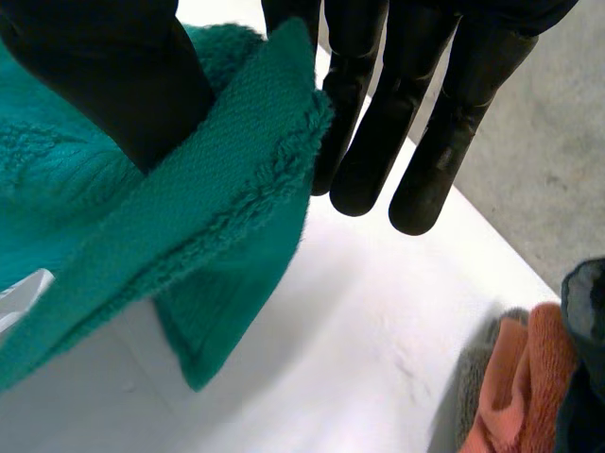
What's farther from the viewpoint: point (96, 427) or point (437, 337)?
point (437, 337)

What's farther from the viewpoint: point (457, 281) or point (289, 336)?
point (457, 281)

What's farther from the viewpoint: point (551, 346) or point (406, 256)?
point (406, 256)

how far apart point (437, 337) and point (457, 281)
about 4.0 inches

